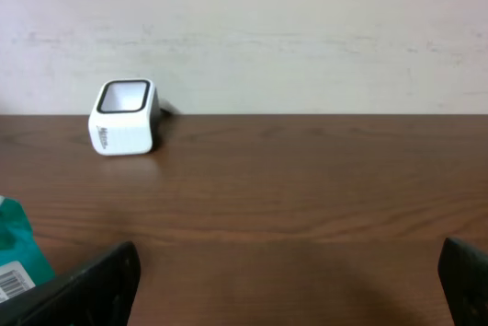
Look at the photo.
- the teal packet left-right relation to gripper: Left.
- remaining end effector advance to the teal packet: 66 mm.
